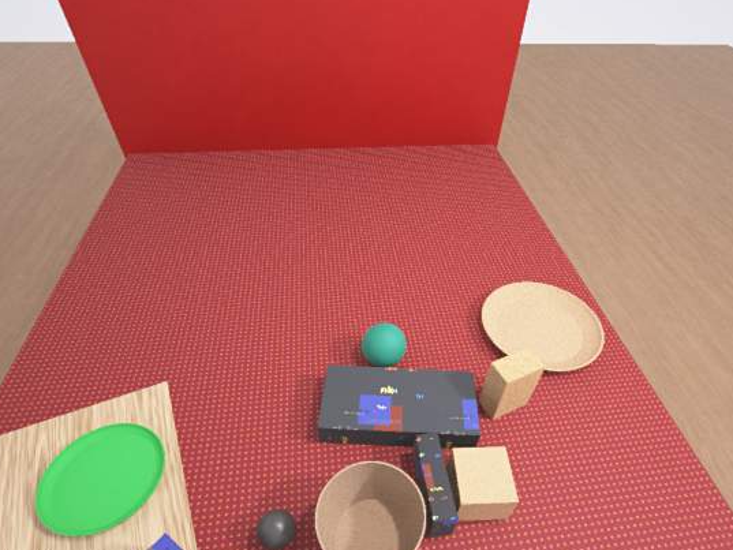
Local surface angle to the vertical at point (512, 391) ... 0 degrees
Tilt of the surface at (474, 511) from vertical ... 0 degrees
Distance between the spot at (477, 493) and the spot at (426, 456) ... 7.0 centimetres
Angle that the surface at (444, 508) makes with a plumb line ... 90 degrees
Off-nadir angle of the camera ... 49 degrees
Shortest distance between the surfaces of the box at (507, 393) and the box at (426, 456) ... 10.0 centimetres
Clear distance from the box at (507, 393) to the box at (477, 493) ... 6.8 centimetres
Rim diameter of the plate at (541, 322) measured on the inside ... 19.0 centimetres
